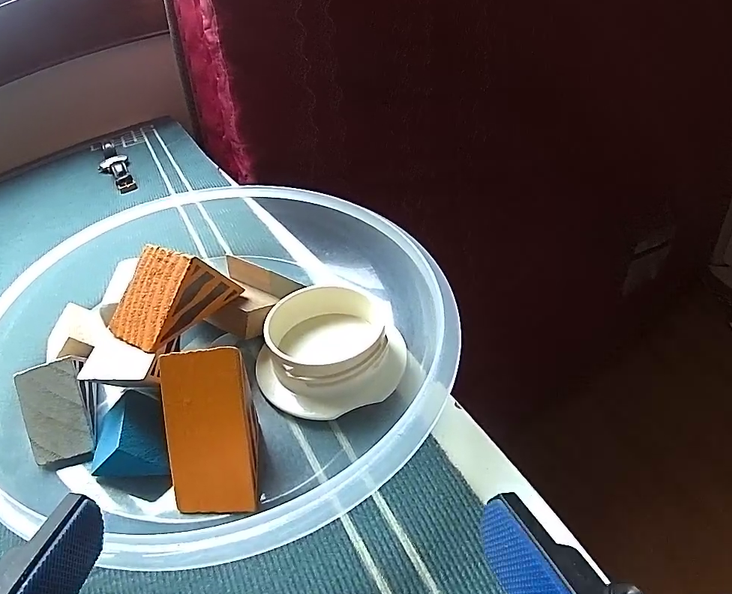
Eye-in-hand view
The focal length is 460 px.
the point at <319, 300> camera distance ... 19.8 centimetres.
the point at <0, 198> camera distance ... 38.6 centimetres.
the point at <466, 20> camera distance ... 39.1 centimetres.
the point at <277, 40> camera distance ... 33.8 centimetres.
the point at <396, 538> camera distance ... 13.9 centimetres.
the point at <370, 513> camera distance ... 14.7 centimetres.
